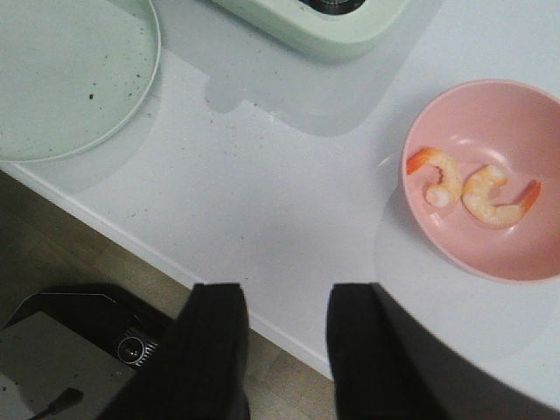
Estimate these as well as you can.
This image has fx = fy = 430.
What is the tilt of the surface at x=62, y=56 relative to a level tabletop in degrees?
1°

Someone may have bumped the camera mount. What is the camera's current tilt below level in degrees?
75°

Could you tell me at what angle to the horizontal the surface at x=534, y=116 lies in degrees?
61°

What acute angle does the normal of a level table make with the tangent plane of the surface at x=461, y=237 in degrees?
86°

